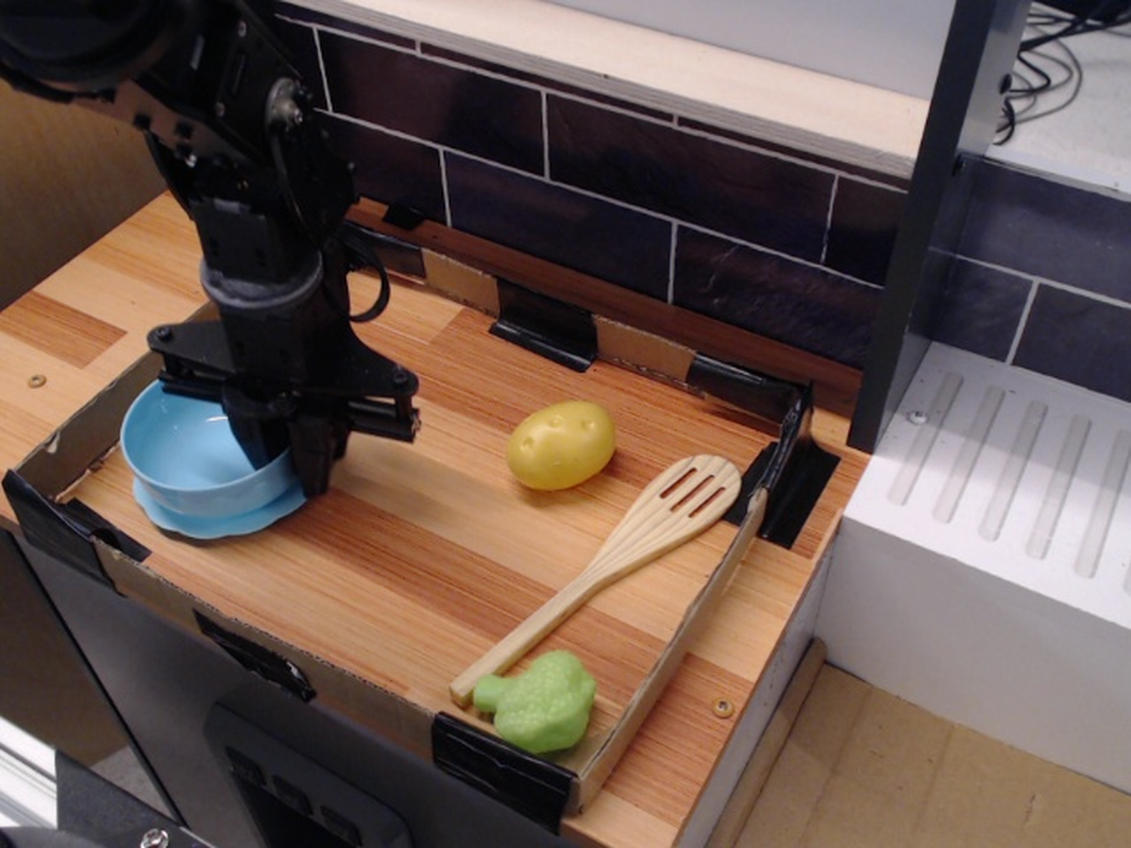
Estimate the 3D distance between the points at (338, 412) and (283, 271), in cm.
7.4
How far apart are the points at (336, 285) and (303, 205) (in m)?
0.07
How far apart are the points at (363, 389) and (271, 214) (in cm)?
8.1
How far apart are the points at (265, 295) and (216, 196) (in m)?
0.04
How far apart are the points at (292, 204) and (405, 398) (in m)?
0.09
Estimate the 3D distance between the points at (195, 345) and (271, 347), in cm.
4.1
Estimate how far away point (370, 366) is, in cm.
39.5
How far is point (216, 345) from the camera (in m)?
0.40
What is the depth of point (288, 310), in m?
0.35
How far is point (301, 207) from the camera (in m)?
0.33
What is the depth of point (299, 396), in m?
0.41
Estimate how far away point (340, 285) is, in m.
0.40
